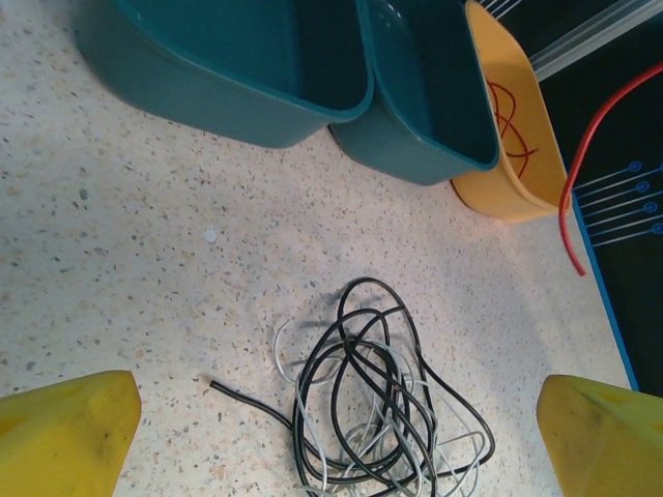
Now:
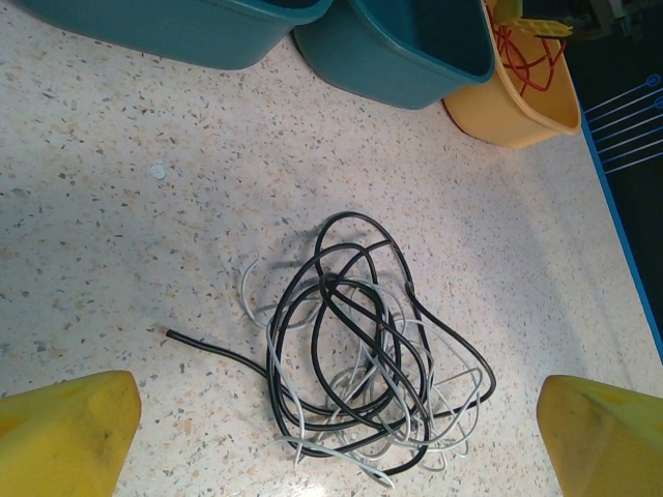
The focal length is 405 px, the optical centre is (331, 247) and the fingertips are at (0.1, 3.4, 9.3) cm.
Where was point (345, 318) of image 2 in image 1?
[364, 375]
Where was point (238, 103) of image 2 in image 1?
[279, 176]
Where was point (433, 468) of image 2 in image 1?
out of view
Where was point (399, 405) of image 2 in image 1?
[407, 462]
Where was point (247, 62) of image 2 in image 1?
[288, 143]
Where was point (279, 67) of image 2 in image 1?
[313, 146]
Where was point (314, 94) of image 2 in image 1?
[341, 170]
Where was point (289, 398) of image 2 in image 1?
[309, 449]
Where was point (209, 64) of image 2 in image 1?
[257, 143]
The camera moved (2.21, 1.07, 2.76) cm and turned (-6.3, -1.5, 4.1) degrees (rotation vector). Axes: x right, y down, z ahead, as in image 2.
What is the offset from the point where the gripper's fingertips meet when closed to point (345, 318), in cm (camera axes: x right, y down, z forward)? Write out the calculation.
In image 1: (364, 375)
Lens distortion: small
With the camera's turn undone = (364, 375) rotated by (6.3, 1.5, -4.1) degrees = (381, 325)
Parallax in x = 381 - 345 = 36 px
Pixels from centre = 381 - 331 = 50 px
Depth = (focal length × move right - pixels from centre × move ahead) / parallax = (405 × 2.21 - 50 × 2.76) / 36 = (895.05 - 138) / 36 = 757.05 / 36 = 21.0 cm
Right of the camera = (x - centre x) × depth / focal length = (345 - 331) × 21.0 / 405 = 0.7 cm
Down from the camera = (y - centre y) × depth / focal length = (318 - 247) × 21.0 / 405 = 3.7 cm
From the fingertips = (right, down, depth) - fingertips = (0.7, 3.7, 21.0) - (0.1, 3.4, 9.3) = (0.6, 0.3, 11.7) cm
Would closing now pinch that exact spot? no
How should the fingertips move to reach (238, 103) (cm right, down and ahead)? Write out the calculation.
In image 1: (279, 176)
Lens distortion: small
With the camera's turn undone = (279, 176) rotated by (6.3, 1.5, -4.1) degrees = (282, 133)
Parallax in x = 282 - 238 = 44 px
Pixels from centre = 282 - 331 = -49 px
Depth = (focal length × move right - pixels from centre × move ahead) / parallax = (405 × 2.21 - (-49) × 2.76) / 44 = (895.05 - (-135.24)) / 44 = 1030.29 / 44 = 23.4 cm
Right of the camera = (x - centre x) × depth / focal length = (238 - 331) × 23.4 / 405 = -5.4 cm
Down from the camera = (y - centre y) × depth / focal length = (103 - 247) × 23.4 / 405 = -8.3 cm
From the fingertips = (right, down, depth) - fingertips = (-5.4, -8.3, 23.4) - (0.1, 3.4, 9.3) = (-5.5, -11.7, 14.1) cm
Would closing now pinch that exact spot? no
